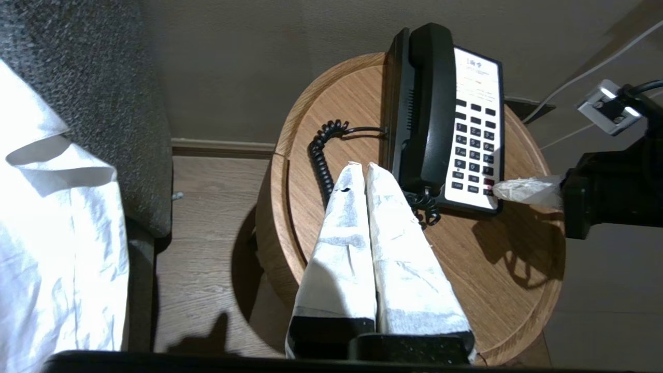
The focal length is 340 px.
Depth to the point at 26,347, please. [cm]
22.7 centimeters
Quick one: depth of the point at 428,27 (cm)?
39.1 centimeters
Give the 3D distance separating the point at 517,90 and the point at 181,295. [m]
0.937 meters
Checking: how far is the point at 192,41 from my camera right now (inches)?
19.1 inches
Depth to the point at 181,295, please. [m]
0.814 meters
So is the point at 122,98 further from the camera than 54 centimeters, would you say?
no
